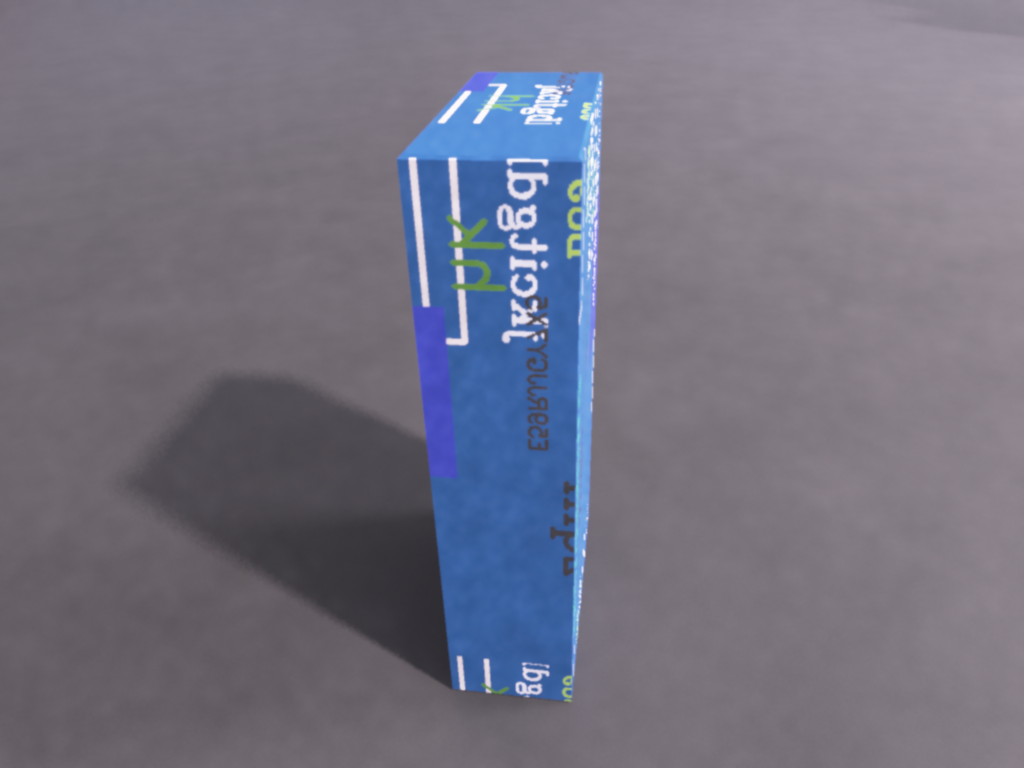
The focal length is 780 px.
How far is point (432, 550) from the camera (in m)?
0.313
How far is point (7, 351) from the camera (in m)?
0.465
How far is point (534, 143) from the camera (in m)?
0.169
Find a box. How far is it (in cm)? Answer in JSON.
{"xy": [508, 365], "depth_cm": 18.8}
